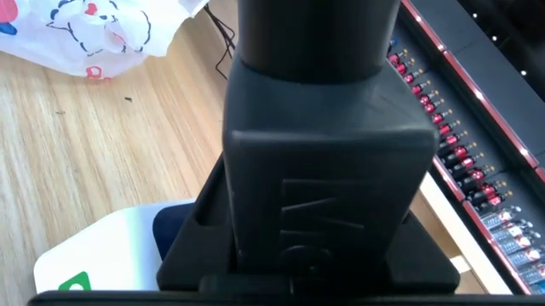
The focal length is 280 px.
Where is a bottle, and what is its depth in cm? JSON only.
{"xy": [496, 218], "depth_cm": 156.4}
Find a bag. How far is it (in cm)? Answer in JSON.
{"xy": [88, 37], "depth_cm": 17.8}
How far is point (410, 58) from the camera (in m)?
1.80
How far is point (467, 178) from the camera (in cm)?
163.1
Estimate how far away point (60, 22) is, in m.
0.16
